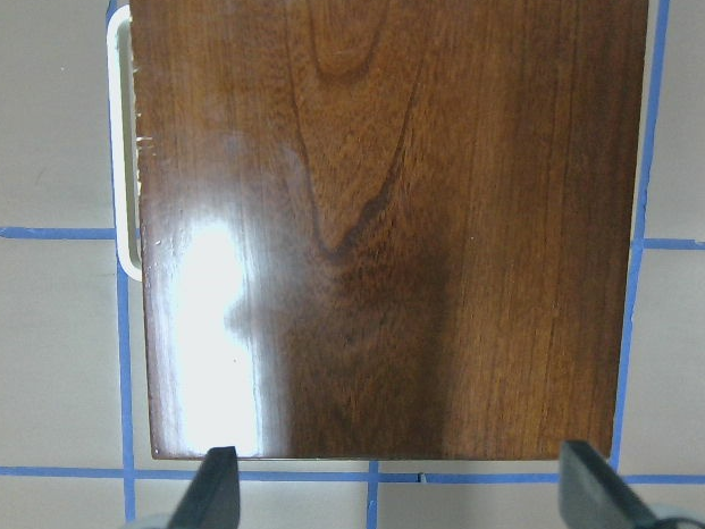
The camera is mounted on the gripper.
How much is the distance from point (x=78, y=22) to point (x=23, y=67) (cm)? 6.4 cm
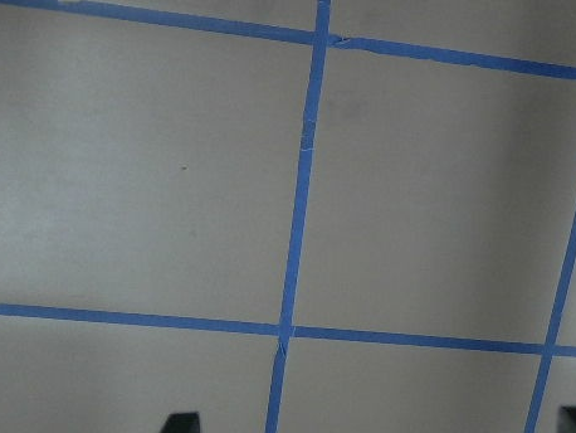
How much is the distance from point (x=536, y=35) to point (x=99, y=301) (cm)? 40.5 cm
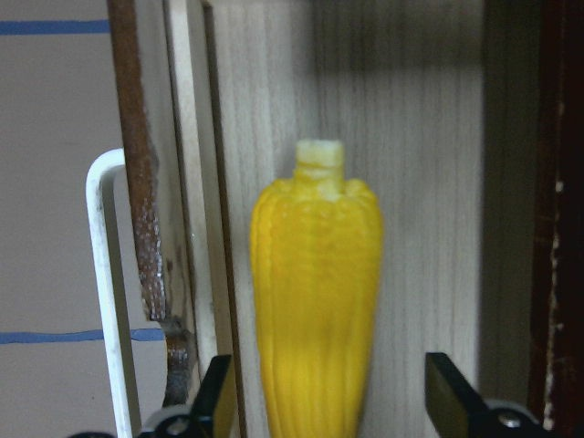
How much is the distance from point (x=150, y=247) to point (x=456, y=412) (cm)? 11.3 cm
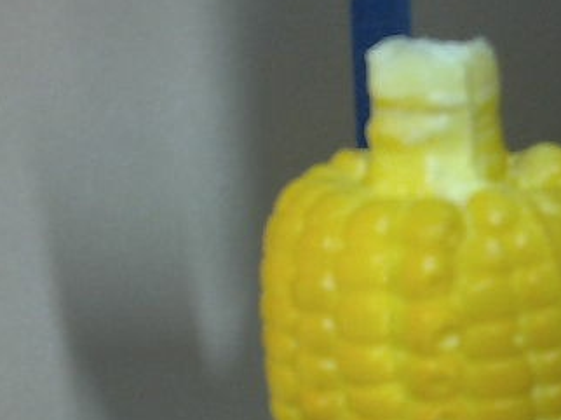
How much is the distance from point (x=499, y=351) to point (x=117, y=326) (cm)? 8.3 cm
